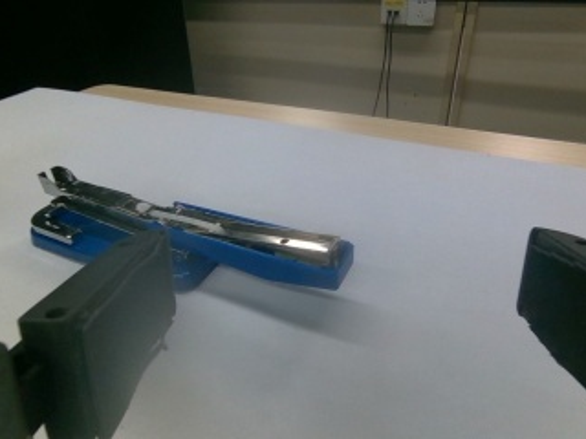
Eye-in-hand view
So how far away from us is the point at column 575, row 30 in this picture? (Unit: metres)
Approximately 1.130 metres.
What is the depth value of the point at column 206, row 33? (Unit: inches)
About 62.0 inches.
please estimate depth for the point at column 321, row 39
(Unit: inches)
55.5 inches or so.
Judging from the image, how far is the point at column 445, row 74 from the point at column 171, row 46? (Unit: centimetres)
The distance is about 89.9 centimetres.
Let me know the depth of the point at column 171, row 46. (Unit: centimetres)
I'd estimate 123.1 centimetres.
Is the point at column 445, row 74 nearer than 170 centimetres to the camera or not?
yep
